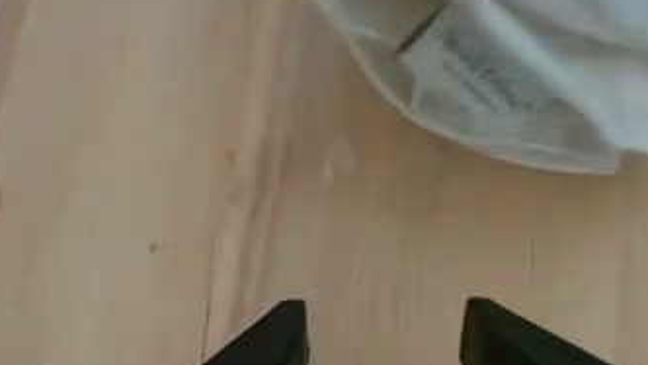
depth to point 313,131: 22 cm
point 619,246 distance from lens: 21 cm
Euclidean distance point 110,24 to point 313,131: 8 cm
